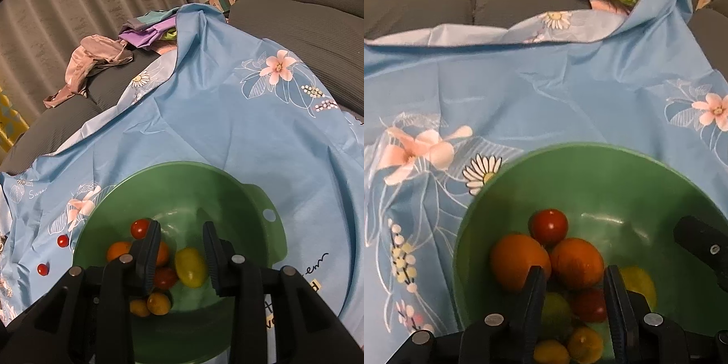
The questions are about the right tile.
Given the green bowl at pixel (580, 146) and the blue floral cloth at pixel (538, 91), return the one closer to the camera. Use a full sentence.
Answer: Of the green bowl at pixel (580, 146) and the blue floral cloth at pixel (538, 91), the lower depth value goes to the green bowl.
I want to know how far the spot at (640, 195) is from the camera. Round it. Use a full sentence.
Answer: The depth of the spot at (640, 195) is 0.22 m.
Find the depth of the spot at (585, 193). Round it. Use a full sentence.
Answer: The spot at (585, 193) appears at a camera distance of 0.22 m.
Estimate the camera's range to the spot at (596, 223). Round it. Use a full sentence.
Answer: The range from the camera to the spot at (596, 223) is 0.23 m.
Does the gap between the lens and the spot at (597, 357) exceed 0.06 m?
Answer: Yep.
